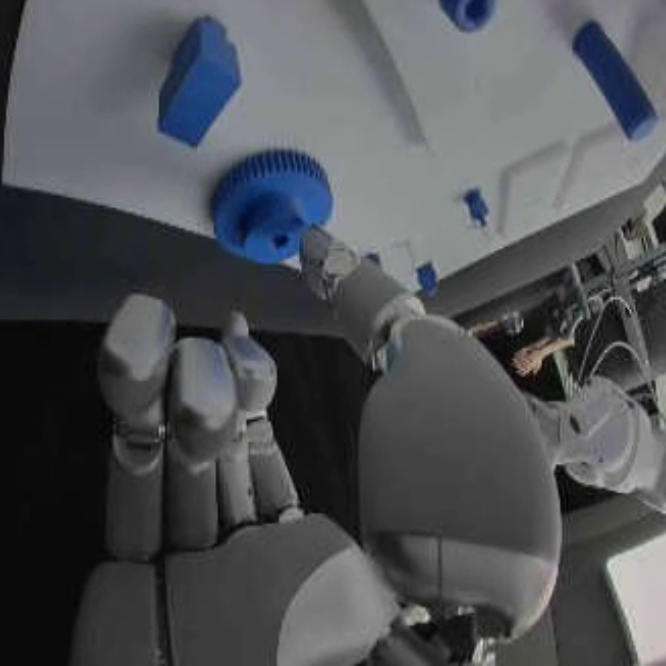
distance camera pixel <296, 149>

approx. 111 mm

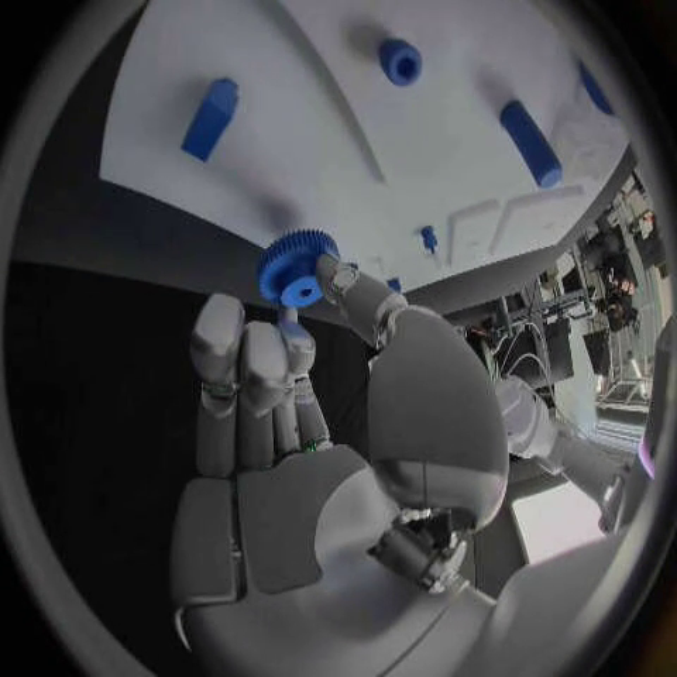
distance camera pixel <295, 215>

approx. 132 mm

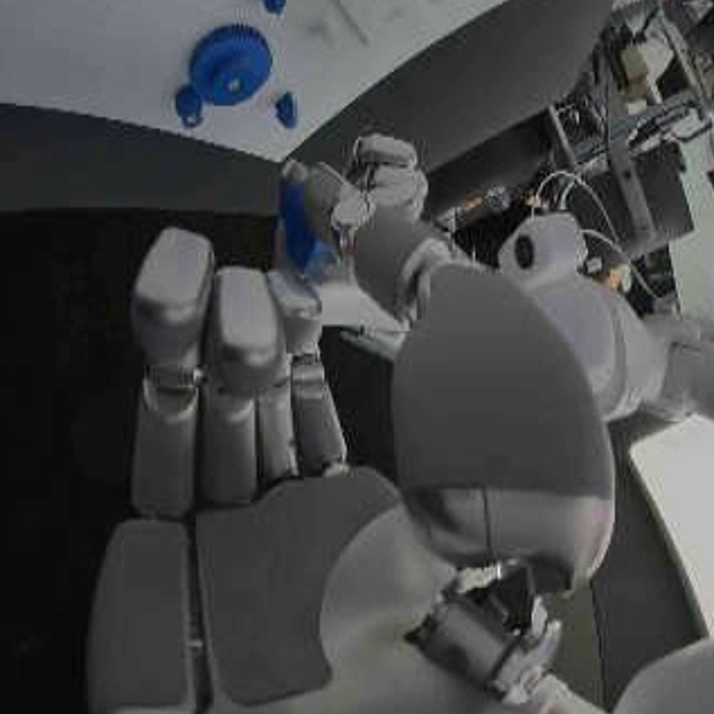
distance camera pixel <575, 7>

approx. 199 mm

